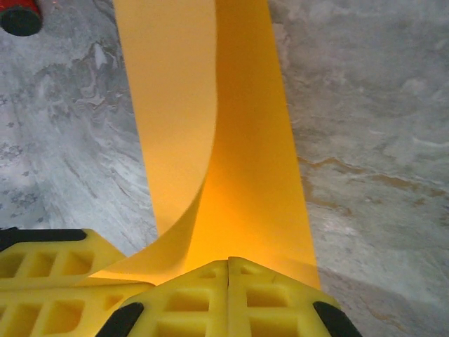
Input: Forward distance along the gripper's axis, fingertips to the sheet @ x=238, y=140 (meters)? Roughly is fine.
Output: 0.04
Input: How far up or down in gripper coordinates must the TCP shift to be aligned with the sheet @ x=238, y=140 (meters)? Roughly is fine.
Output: 0.03 up
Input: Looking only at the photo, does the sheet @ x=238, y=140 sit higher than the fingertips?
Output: yes
